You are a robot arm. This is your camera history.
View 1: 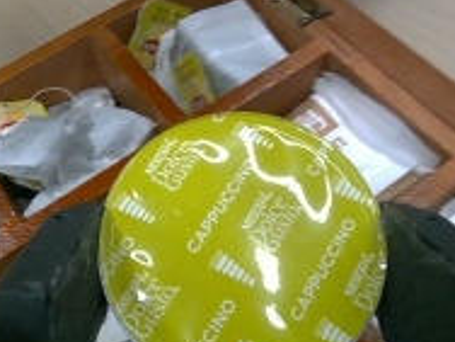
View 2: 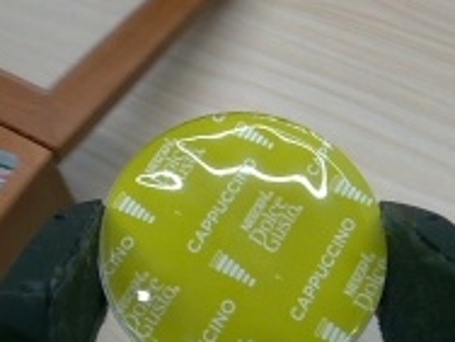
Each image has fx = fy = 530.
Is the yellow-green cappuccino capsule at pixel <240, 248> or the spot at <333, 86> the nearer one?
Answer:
The yellow-green cappuccino capsule at pixel <240, 248> is the nearer one.
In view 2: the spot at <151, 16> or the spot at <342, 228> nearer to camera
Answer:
It looks like the spot at <342, 228> is nearer.
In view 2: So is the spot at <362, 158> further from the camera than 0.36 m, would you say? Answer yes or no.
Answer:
no
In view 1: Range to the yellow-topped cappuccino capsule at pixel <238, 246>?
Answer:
The camera is 0.090 m from the yellow-topped cappuccino capsule at pixel <238, 246>.
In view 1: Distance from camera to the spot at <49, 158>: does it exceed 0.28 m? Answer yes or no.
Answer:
no
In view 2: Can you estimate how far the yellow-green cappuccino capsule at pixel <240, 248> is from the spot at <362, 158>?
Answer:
Estimated: 0.144 m.
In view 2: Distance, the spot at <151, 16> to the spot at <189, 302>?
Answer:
Roughly 0.150 m in a straight line.
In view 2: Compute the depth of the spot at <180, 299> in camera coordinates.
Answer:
Depth: 0.089 m.
